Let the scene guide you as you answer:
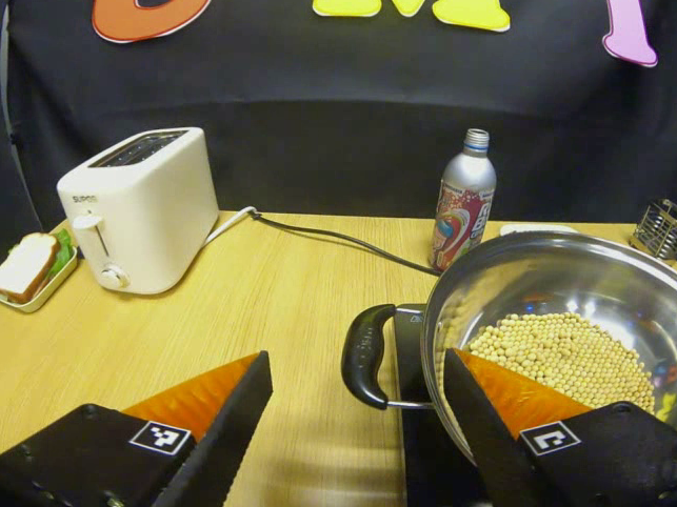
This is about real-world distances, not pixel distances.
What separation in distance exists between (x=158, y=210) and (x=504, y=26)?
61.7cm

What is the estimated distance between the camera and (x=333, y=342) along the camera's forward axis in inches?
11.89

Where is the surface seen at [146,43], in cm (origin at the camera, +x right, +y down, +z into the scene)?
(-35.3, -39.9, 40.8)

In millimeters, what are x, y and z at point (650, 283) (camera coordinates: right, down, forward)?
(285, 44, 211)

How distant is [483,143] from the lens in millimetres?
295

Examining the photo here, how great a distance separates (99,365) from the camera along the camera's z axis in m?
0.25

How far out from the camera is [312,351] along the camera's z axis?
29.2 centimetres

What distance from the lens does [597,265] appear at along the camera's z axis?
240mm

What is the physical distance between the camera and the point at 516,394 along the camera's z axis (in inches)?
3.98

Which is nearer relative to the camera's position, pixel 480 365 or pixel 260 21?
pixel 480 365

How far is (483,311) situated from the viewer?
0.25 metres

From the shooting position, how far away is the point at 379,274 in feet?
1.26

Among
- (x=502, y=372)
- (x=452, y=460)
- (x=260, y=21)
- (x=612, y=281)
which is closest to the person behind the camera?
(x=502, y=372)

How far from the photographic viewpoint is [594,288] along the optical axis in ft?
0.81

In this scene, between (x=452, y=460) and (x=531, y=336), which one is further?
(x=531, y=336)

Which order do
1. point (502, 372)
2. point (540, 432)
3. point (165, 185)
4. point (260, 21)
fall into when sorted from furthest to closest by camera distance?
point (260, 21) → point (165, 185) → point (502, 372) → point (540, 432)

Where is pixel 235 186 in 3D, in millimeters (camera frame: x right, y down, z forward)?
(-193, -136, 591)

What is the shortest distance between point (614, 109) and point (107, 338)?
0.92 m

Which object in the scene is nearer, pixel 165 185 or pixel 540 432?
pixel 540 432

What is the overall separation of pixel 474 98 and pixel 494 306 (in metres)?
0.43

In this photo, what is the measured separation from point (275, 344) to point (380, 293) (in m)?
0.13

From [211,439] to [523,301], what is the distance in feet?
0.87

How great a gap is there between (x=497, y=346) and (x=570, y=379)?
0.07 m
